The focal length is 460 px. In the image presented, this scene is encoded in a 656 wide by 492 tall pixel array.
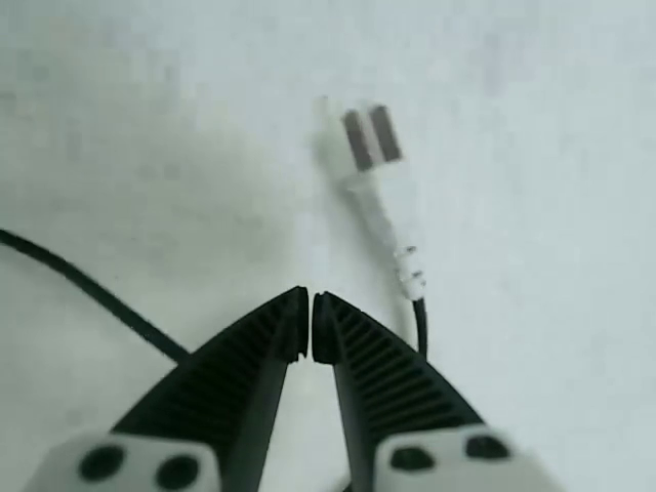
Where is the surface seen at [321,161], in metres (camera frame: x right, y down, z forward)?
(0.000, -0.023, 0.138)

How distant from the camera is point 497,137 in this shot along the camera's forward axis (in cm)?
13.9

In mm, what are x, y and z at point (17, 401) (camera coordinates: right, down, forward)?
(-99, 52, 151)

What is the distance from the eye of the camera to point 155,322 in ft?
0.482

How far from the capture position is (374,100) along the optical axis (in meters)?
0.135

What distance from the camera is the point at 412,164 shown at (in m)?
0.139

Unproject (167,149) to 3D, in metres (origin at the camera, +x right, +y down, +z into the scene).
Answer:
(-0.045, -0.026, 0.135)

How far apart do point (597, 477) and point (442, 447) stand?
0.135m

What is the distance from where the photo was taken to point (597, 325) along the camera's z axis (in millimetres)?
154

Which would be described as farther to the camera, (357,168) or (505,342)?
(505,342)

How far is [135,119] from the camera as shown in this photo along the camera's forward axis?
13.3 centimetres

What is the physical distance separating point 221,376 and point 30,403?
3.75 inches

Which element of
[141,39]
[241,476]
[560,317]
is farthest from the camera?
[560,317]

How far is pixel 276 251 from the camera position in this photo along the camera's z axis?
143 mm

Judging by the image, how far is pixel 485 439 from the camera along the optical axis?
0.076 metres

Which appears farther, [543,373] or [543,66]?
[543,373]

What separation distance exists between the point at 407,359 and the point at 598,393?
4.00 inches

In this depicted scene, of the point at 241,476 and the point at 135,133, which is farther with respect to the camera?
the point at 135,133

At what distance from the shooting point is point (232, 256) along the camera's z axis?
0.143 m

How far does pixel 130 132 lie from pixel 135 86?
1.3 cm

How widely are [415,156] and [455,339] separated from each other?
2.42 inches

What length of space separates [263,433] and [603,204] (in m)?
0.121

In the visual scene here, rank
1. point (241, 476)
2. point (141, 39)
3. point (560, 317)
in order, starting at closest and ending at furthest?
1. point (241, 476)
2. point (141, 39)
3. point (560, 317)
